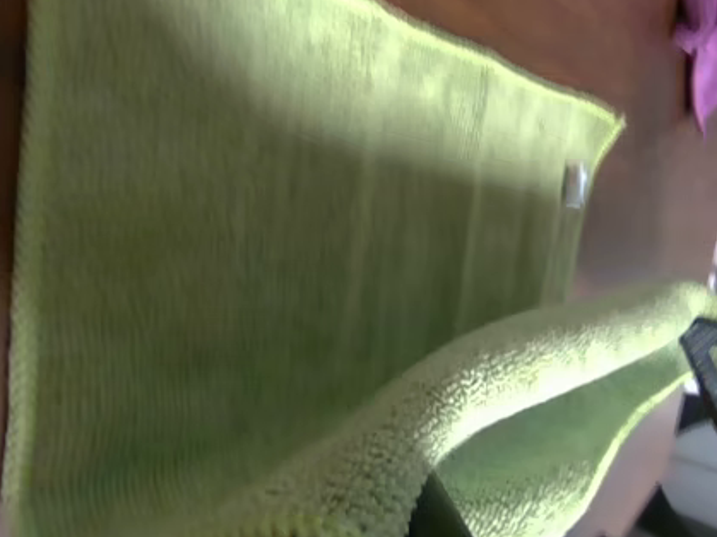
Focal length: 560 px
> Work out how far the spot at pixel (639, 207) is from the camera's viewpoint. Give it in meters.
0.45 meters
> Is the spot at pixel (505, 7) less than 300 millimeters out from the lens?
yes
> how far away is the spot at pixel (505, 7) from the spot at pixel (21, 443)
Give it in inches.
9 inches
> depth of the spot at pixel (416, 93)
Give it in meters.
0.20 meters
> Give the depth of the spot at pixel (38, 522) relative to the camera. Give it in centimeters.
13 centimeters
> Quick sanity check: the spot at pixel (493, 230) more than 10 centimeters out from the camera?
yes
